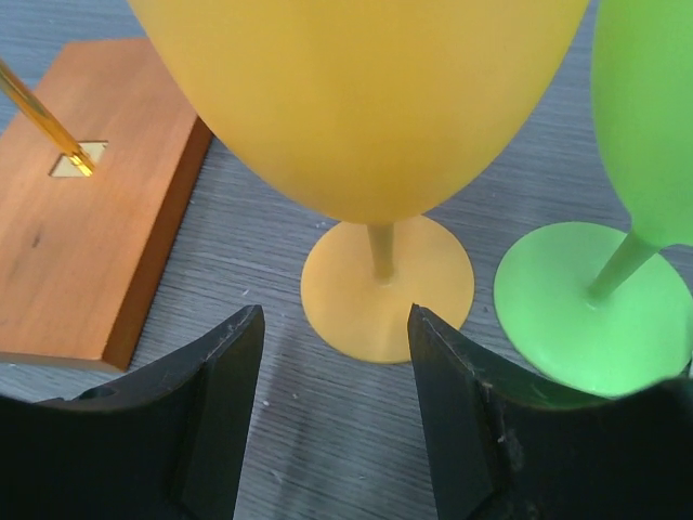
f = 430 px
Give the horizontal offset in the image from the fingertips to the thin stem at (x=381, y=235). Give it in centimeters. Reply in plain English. From here, 1.6 cm to the right.
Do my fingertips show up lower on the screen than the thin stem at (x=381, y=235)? Yes.
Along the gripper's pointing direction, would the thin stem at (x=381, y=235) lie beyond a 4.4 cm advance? no
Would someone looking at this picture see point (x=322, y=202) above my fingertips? Yes.
